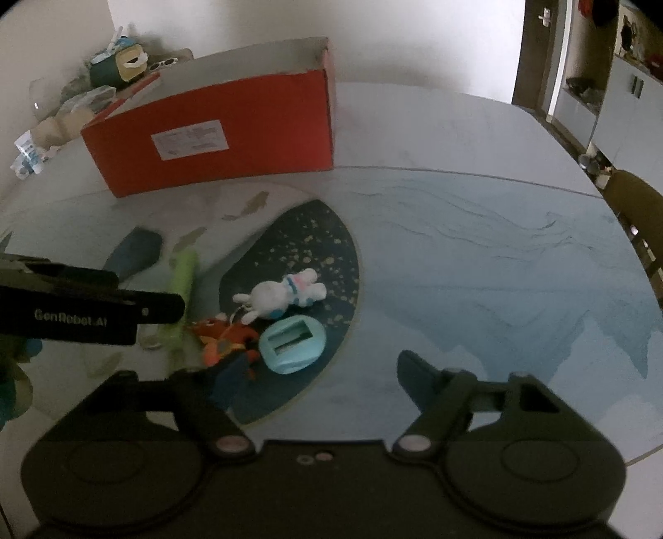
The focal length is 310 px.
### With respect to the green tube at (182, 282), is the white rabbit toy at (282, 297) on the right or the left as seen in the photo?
right

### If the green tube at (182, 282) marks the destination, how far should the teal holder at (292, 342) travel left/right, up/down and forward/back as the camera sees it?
left 8.3 cm, up 3.2 cm, forward 3.8 cm

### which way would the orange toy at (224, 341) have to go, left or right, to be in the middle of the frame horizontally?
right

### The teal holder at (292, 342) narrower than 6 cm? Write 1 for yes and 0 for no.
1

